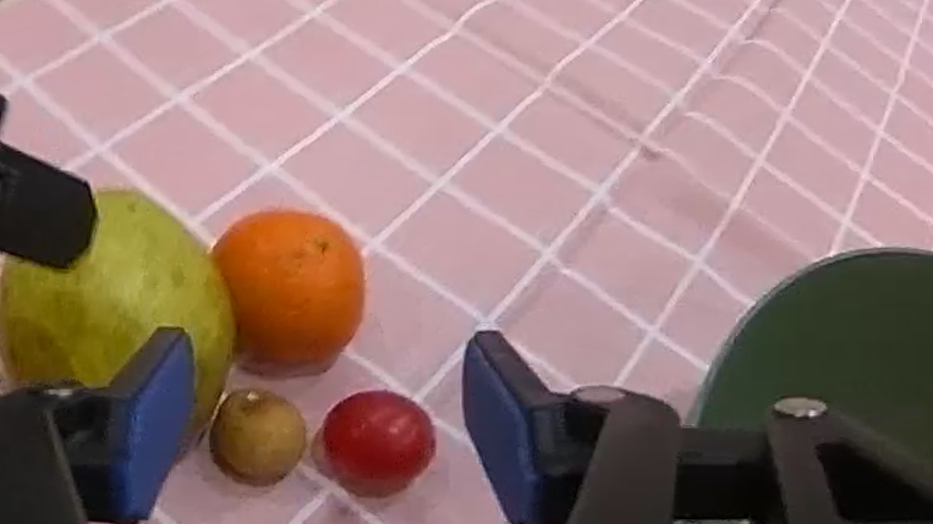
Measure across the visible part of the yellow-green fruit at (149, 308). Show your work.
Physical span ≈ 5.9 cm
Opposite edges: (4, 267), (234, 332)
Span in pixels = √((234 − 4)² + (332 − 267)²) = 239 px
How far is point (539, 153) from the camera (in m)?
0.343
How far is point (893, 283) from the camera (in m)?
0.220
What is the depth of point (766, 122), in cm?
37.5
